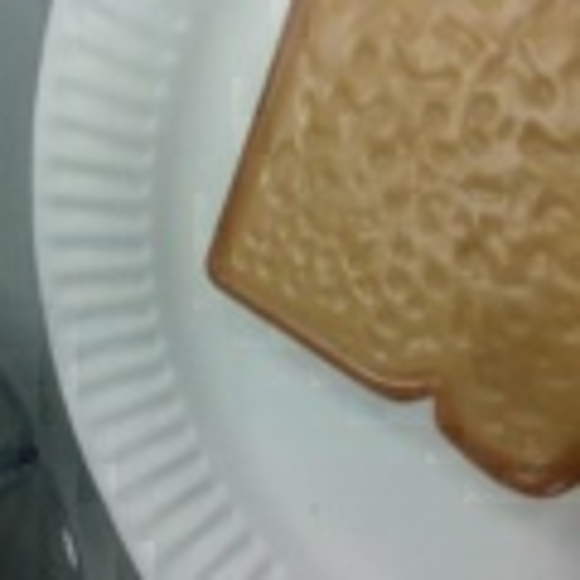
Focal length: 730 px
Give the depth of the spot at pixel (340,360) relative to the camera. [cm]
13.6 cm
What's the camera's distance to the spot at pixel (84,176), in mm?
171 mm
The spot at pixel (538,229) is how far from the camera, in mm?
114 mm
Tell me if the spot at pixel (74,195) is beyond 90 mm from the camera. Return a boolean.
true
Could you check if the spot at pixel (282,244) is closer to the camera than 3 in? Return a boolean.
false
